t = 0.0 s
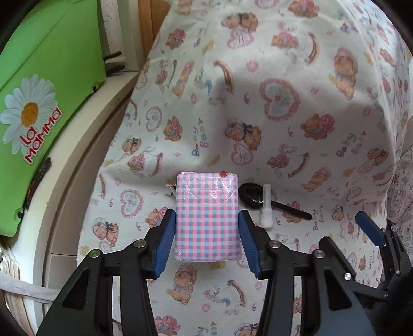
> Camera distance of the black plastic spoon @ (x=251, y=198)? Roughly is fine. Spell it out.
eighteen centimetres
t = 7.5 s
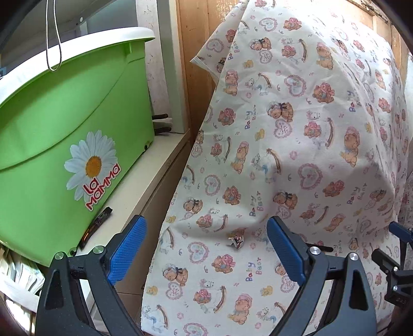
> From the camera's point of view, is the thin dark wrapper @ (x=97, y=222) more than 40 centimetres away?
no
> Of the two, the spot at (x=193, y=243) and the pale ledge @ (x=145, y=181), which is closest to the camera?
the spot at (x=193, y=243)
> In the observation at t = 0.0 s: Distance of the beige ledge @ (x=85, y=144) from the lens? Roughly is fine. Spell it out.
twenty-one centimetres
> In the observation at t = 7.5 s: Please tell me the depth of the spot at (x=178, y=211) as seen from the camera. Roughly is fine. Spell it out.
twenty-eight centimetres
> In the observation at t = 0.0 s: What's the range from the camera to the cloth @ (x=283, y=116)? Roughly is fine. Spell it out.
eleven centimetres
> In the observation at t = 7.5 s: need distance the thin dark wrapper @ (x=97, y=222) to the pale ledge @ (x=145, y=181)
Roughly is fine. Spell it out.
thirteen centimetres
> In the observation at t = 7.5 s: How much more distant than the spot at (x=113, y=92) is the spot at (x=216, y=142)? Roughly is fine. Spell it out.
eight centimetres
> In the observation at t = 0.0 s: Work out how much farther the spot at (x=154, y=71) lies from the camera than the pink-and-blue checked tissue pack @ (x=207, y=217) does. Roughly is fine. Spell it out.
eight centimetres
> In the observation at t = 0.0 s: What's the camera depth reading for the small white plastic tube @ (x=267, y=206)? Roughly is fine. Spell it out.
seventeen centimetres
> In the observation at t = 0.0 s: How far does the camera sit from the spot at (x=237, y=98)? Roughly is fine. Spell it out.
twelve centimetres
